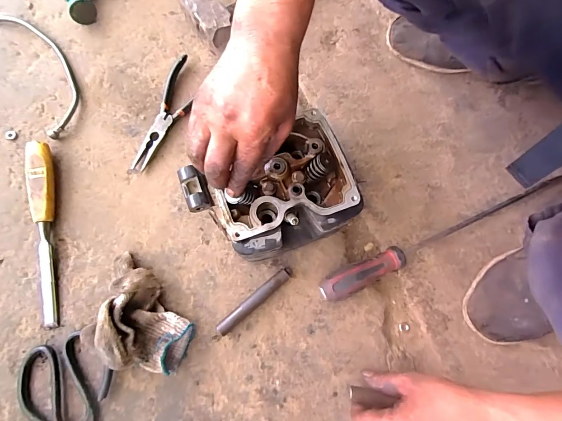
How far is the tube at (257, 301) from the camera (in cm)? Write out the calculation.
Edge pixels: (218, 333), (290, 269)
Physical size ≈ 12.2 cm
Size in the image = √((290 − 218)² + (333 − 269)²) = 96 px
Focal length ≈ 330 px
Distance = focal length × physical size ÷ size in the image = 330 × 12.2 ÷ 96 = 41.9 cm
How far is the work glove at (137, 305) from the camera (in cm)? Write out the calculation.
Edge pixels: (126, 251), (126, 367)
Physical size ≈ 13.7 cm
Size in the image = 367 − 251 = 116 px
Distance = focal length × physical size ÷ size in the image = 330 × 13.7 ÷ 116 = 39.0 cm
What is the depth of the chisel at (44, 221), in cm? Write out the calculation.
Edge pixels: (37, 141), (52, 328)
Physical size ≈ 24.1 cm
Size in the image = √((52 − 37)² + (328 − 141)²) = 188 px
Distance = focal length × physical size ÷ size in the image = 330 × 24.1 ÷ 188 = 42.3 cm
